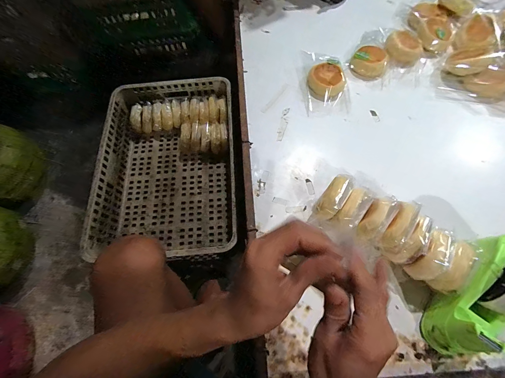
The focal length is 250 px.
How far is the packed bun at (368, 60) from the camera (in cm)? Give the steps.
Endpoints: (349, 62), (387, 62)
Actual span ≈ 10.0 cm
Span in the image = 387 − 349 = 38 px
Distance from the camera = focal length × actual span ÷ span in the image = 250 × 10.0 ÷ 38 = 65.8 cm
